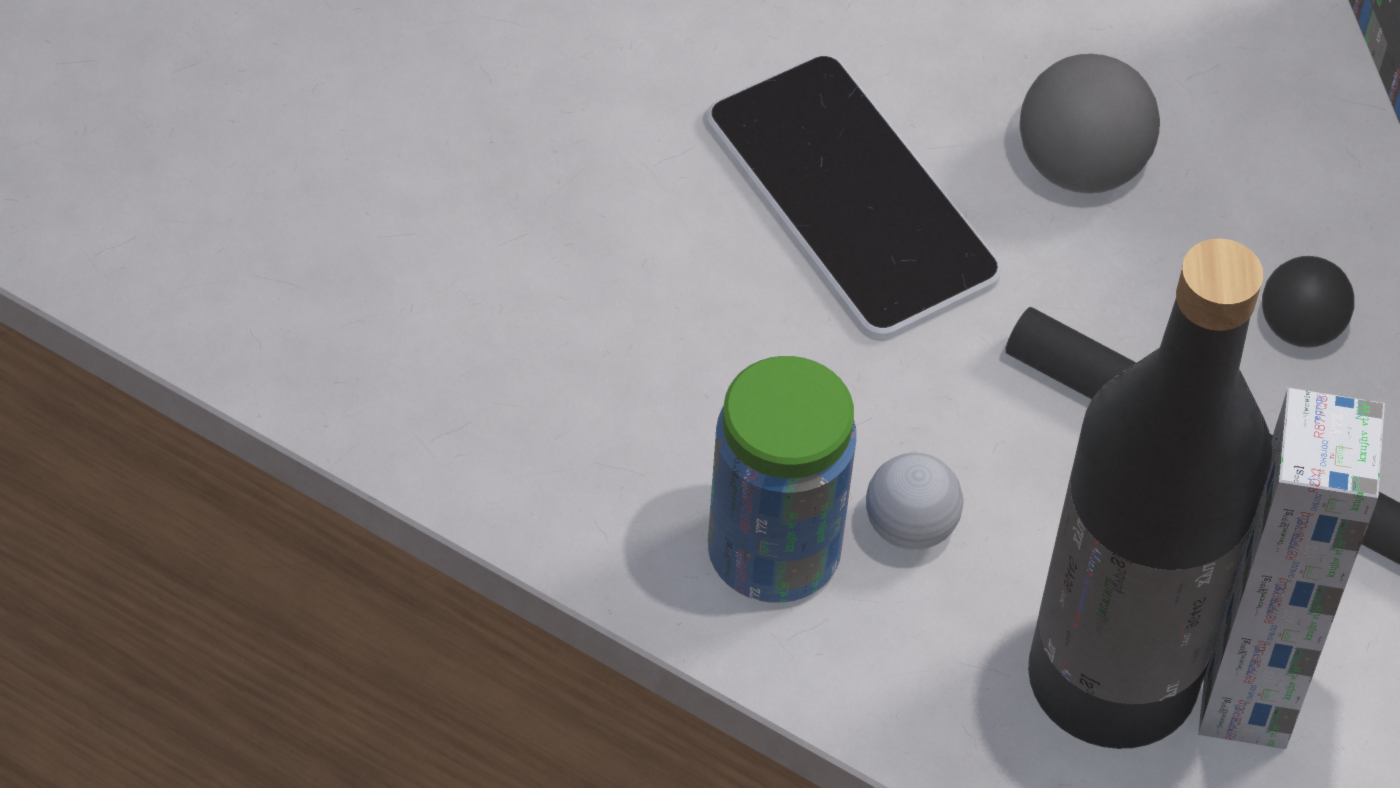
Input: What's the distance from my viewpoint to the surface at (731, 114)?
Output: 1.72 m
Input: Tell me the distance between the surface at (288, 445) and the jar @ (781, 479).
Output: 0.25 m
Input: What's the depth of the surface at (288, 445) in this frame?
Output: 1.62 m
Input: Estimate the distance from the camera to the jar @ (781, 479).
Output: 1.50 m
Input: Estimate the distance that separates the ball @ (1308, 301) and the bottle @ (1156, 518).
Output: 0.28 m
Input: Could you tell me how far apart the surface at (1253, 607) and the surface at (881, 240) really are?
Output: 0.31 m
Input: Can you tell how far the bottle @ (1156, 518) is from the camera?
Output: 1.39 m
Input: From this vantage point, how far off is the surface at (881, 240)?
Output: 1.68 m
